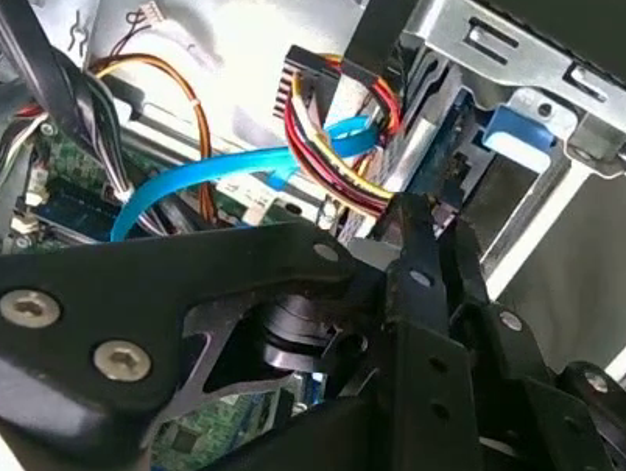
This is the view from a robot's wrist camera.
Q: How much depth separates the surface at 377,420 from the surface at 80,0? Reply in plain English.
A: The camera's distance to the surface at 80,0 is greater than its distance to the surface at 377,420 by 6.7 inches.
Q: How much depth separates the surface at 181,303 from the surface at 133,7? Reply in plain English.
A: The camera's distance to the surface at 133,7 is greater than its distance to the surface at 181,303 by 8.6 inches.
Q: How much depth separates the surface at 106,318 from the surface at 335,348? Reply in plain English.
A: The camera's distance to the surface at 335,348 is greater than its distance to the surface at 106,318 by 1.4 inches.
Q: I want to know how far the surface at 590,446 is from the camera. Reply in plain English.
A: From where the picture was taken, the surface at 590,446 is about 3.3 inches away.
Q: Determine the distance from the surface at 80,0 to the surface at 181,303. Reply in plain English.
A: Measured in 3D, the distance from the surface at 80,0 to the surface at 181,303 is 8.0 inches.
